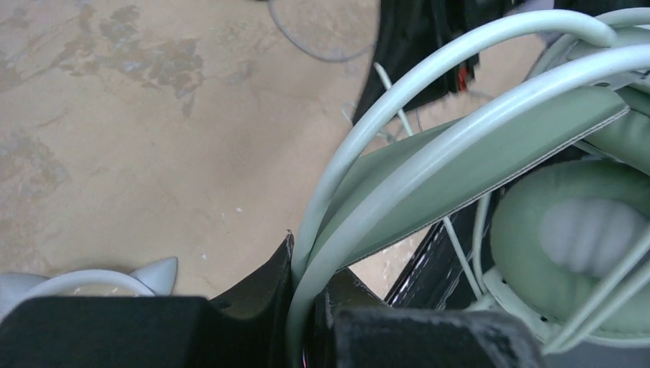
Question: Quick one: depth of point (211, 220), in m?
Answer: The camera is 0.418 m from point (211, 220).

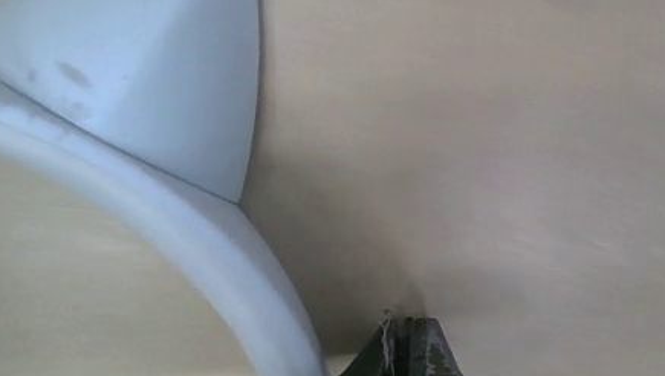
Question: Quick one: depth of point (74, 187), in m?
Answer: The camera is 0.124 m from point (74, 187).

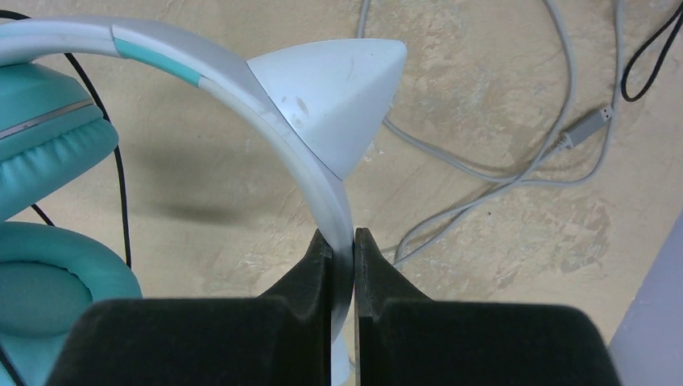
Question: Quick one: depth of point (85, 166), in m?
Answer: The camera is 0.119 m from point (85, 166).

